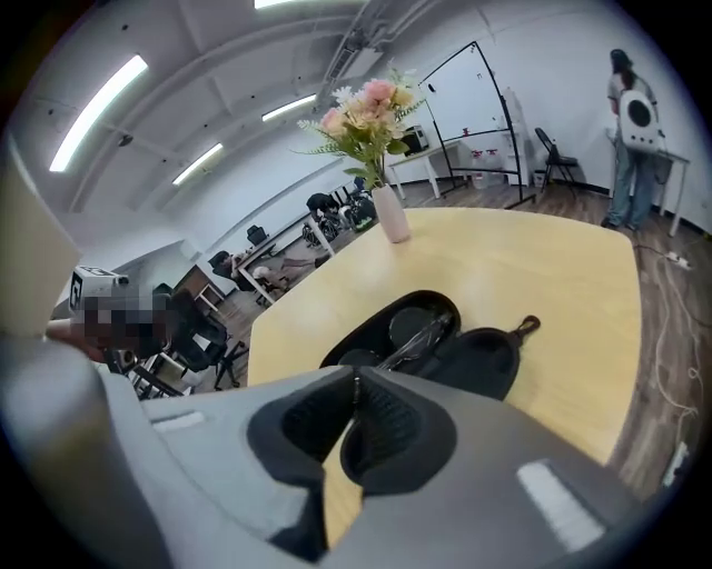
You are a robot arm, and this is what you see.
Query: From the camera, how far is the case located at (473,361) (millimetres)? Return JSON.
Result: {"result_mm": 127}
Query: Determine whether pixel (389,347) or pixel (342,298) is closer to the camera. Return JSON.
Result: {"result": "pixel (389,347)"}
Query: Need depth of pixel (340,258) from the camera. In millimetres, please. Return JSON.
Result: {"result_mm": 489}
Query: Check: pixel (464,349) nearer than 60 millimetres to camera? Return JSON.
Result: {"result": false}
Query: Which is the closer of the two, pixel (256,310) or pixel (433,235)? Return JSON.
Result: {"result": "pixel (433,235)"}
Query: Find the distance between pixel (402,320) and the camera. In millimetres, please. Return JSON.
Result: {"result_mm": 184}
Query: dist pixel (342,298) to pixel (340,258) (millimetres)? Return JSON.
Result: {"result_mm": 183}
